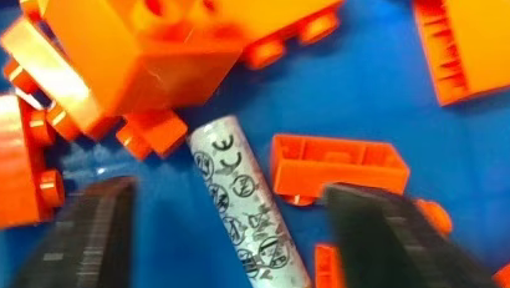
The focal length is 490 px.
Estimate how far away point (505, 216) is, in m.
0.14
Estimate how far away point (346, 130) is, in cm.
13.7
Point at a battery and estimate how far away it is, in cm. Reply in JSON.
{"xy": [225, 162], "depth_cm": 12.4}
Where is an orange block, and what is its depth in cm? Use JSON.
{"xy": [483, 49], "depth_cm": 12.5}
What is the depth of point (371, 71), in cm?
13.8
